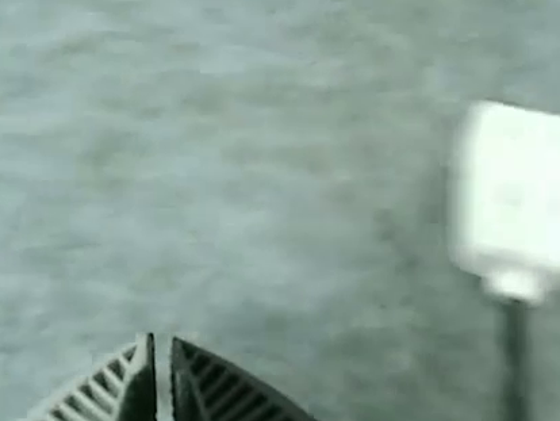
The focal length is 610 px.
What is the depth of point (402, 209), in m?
0.190
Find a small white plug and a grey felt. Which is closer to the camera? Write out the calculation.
Small white plug: at (524, 184), depth ≈ 17.1 cm
Grey felt: at (76, 136), depth ≈ 20.0 cm
Comparison: 17.1 < 20.0
Closer: small white plug
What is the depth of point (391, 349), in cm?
17.6
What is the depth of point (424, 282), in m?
0.183
